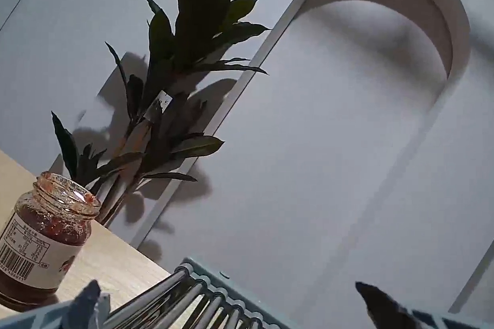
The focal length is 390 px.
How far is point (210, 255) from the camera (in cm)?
184.1
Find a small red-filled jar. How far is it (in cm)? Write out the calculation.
Pixel: (31, 257)
Edges: (6, 223), (71, 263)
Size in pixels = √((71 − 6)² + (263 − 223)²) = 76 px
True size ≈ 5.3 cm
Depth = focal length × true size / size in pixels = 390 × 5.3 / 76 = 27.2 cm
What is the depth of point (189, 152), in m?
1.600
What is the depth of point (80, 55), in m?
1.875
